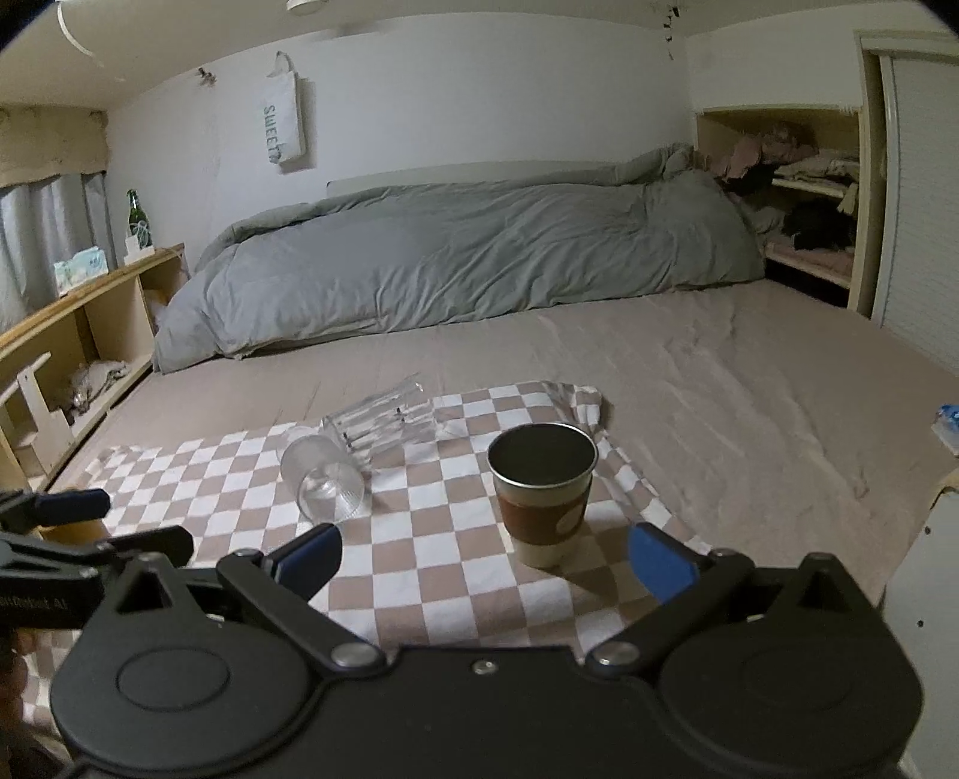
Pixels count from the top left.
From the camera's view, relative to the cup, the green bottle is on the left.
The green bottle lies, in relation to the checkered cloth seen at column 427, row 571, on the left side of it in the image.
Compared with the checkered cloth seen at column 427, row 571, the green bottle is, in distance from the camera, farther.
toward the cup, the camera-relative depth direction for the green bottle: closer
Vertical direction in the photo, the green bottle to the checkered cloth seen at column 427, row 571: down.
